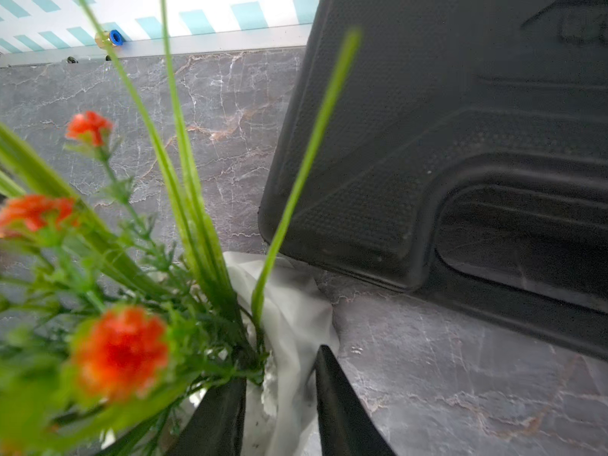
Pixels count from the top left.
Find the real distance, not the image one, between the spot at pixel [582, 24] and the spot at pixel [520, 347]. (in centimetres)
About 12.2 cm.
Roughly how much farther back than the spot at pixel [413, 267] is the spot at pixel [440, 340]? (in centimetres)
About 5.0 cm.
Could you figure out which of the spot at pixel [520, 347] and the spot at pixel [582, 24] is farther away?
The spot at pixel [520, 347].
